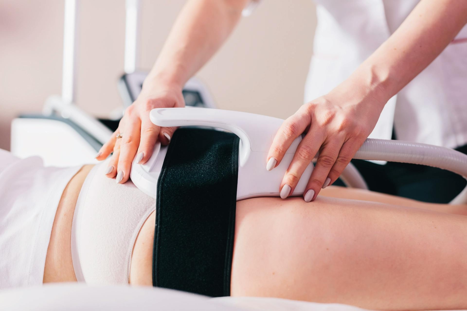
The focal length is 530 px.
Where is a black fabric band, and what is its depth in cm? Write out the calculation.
Position in the image: (197, 212)
Edge pixels: (190, 292), (204, 129)
Span in the image = sqrt((204 - 190)^2 + (292 - 129)^2) = 164 px
Actual span ≈ 19.0 cm
Distance = focal length * actual span / span in the image = 530 * 19.0 / 164 = 61.4 cm
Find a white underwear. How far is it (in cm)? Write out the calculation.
Position in the image: (107, 227)
Edge pixels: (97, 283), (109, 160)
Span in the image = sqrt((109 - 97)^2 + (283 - 160)^2) = 124 px
Actual span ≈ 15.0 cm
Distance = focal length * actual span / span in the image = 530 * 15.0 / 124 = 64.1 cm
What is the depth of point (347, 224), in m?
0.625
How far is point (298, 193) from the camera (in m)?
0.671
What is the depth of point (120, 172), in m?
0.673
